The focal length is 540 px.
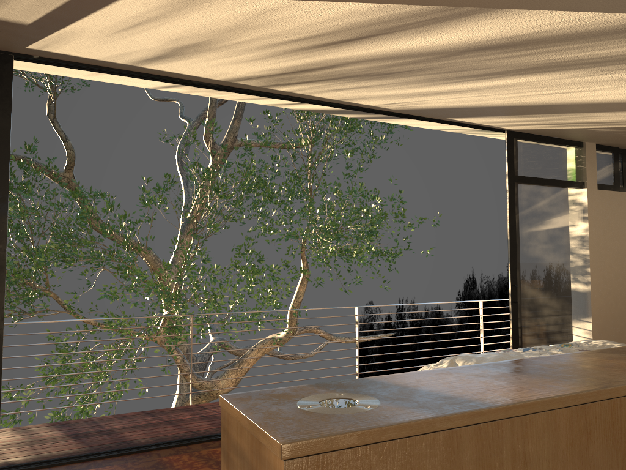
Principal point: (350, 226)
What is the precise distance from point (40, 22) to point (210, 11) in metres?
0.96

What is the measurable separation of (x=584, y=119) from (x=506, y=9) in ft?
8.66

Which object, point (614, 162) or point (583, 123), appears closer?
point (583, 123)

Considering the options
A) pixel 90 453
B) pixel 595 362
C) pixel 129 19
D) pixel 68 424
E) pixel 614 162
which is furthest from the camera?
pixel 614 162

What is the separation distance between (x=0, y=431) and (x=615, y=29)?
457cm

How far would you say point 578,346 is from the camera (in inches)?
158

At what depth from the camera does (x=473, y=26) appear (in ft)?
7.05

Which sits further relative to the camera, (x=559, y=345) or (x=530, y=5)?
(x=559, y=345)

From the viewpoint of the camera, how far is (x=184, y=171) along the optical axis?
1406 centimetres

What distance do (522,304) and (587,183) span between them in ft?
5.05

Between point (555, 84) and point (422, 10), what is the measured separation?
4.62 ft

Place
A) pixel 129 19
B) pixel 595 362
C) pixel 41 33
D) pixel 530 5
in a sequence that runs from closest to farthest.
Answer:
pixel 595 362 → pixel 530 5 → pixel 129 19 → pixel 41 33

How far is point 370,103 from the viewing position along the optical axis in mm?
4194

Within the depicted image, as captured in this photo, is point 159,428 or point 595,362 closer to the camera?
point 595,362

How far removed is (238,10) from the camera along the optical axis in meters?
2.16

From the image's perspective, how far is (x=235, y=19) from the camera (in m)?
2.29

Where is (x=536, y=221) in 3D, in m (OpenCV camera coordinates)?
(1.83, -0.05, 5.31)

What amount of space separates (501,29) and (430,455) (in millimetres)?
1821

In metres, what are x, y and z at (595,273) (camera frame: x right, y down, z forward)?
(2.54, 0.49, 5.63)

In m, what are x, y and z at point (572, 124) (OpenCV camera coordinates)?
(1.86, -0.86, 4.54)

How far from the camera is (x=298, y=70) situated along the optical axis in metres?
3.21

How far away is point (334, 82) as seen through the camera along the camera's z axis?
138 inches

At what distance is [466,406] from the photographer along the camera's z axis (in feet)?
2.89
